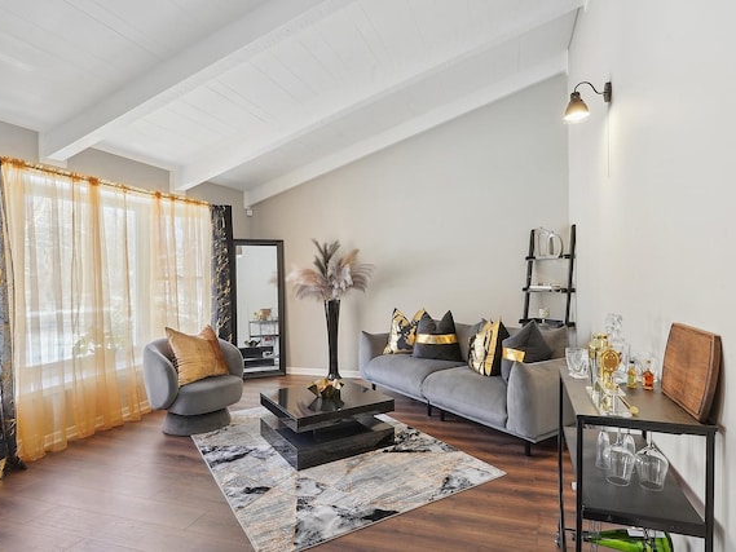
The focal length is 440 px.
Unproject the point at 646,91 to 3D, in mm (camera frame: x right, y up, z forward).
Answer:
(1169, 777, 1840)

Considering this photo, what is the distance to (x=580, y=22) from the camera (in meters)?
3.46

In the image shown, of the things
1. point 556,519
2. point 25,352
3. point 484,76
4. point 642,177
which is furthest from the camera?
point 484,76

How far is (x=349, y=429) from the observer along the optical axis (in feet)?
11.2

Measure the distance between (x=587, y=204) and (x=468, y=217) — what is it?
1714mm

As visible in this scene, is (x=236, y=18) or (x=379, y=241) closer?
(x=236, y=18)

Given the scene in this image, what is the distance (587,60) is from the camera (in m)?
3.20

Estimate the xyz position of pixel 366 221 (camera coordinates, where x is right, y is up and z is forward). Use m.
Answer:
(-0.02, 0.69, 5.62)

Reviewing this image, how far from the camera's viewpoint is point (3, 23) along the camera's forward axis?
92.7 inches

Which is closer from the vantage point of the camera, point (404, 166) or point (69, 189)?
point (69, 189)

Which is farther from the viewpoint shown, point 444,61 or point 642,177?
point 444,61

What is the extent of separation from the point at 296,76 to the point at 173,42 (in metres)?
0.98

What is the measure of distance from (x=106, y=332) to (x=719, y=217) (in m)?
4.39

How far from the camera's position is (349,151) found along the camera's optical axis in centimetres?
543

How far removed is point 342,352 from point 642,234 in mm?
4346

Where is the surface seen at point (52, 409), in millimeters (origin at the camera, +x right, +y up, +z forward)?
(-2494, -1053, 3524)

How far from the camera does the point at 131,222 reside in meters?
4.32

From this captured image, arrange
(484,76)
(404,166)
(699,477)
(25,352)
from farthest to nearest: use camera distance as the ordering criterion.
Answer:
(404,166), (484,76), (25,352), (699,477)

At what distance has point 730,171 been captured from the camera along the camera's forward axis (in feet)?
3.84

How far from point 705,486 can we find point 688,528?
0.13m

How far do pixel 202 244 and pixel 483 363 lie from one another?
3428mm

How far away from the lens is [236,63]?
2.81 m

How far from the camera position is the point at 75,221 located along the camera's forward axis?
3.71 metres
